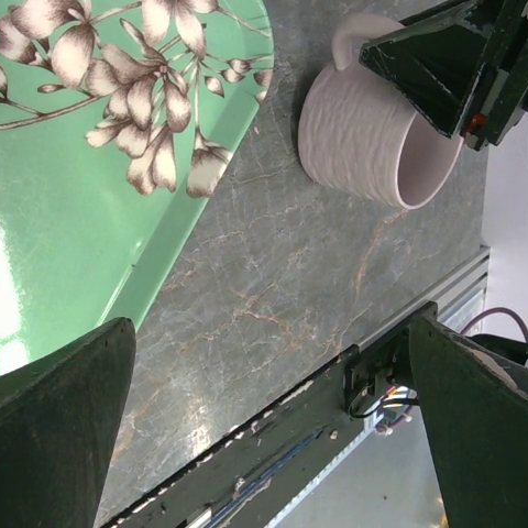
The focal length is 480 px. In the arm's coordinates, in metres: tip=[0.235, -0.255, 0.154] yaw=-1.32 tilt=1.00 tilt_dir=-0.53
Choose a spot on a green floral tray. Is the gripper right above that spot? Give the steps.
Green floral tray: pixel (23, 129)
Spot straight below the gripper: (66, 258)
Error right in the picture ≈ -0.014 m
Error up in the picture ≈ 0.062 m
Picture right, in the arm's axes = (cos(yaw), sin(yaw)) = (cos(-1.32), sin(-1.32)) = (0.248, -0.969)
Picture up, in the arm's axes = (-sin(yaw), cos(yaw)) = (0.969, 0.248)
Move = error right × picture right + error up × picture up = -0.014 × (0.248, -0.969) + 0.062 × (0.969, 0.248) = (0.057, 0.029) m
New position = tip + move = (0.235, -0.255) + (0.057, 0.029) = (0.292, -0.226) m
Distance to move = √(0.057² + 0.029²) = 0.064 m
Lined up (within 0.02 m)? 0.064 ≥ 0.02, so no
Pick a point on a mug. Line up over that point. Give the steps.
Mug: pixel (373, 151)
Spot straight below the gripper: (66, 258)
Error right in the picture ≈ 0.180 m
Error up in the picture ≈ 0.051 m
Picture right, in the arm's axes = (cos(yaw), sin(yaw)) = (cos(-1.32), sin(-1.32)) = (0.248, -0.969)
Picture up, in the arm's axes = (-sin(yaw), cos(yaw)) = (0.969, 0.248)
Move = error right × picture right + error up × picture up = 0.180 × (0.248, -0.969) + 0.051 × (0.969, 0.248) = (0.094, -0.162) m
New position = tip + move = (0.235, -0.255) + (0.094, -0.162) = (0.329, -0.417) m
Distance to move = √(0.094² + (-0.162)²) = 0.187 m
Already lined up (within 0.02 m)? 0.187 ≥ 0.02, so no
